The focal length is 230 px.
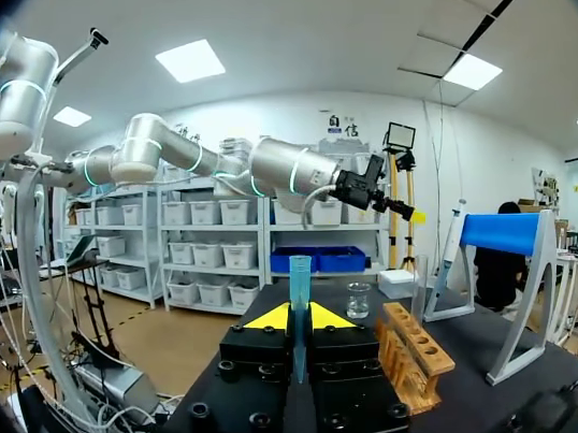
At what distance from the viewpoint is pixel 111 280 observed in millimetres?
2319

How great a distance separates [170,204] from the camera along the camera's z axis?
7.089ft

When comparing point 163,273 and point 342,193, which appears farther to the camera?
point 163,273

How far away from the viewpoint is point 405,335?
27.8 cm

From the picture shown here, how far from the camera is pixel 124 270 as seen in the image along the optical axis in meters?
2.42

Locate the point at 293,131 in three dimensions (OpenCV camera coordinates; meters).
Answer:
(0.050, -1.013, 2.576)

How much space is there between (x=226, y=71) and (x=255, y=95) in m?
0.62

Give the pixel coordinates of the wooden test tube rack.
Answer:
(414,350)

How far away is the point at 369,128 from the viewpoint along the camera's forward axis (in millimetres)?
2482

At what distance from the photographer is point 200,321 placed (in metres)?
1.98

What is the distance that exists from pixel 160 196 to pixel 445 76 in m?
3.45

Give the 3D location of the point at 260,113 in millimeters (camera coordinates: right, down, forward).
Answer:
(-368, -1293, 2628)

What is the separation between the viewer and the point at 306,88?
252.1 cm

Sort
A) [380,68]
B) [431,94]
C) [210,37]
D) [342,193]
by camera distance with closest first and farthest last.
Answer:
[342,193]
[210,37]
[380,68]
[431,94]

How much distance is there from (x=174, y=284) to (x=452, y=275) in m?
3.40

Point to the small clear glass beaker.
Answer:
(358, 300)

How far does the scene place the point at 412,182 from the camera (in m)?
2.03

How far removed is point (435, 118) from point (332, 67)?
156.8 cm

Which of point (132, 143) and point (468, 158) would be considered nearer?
point (132, 143)
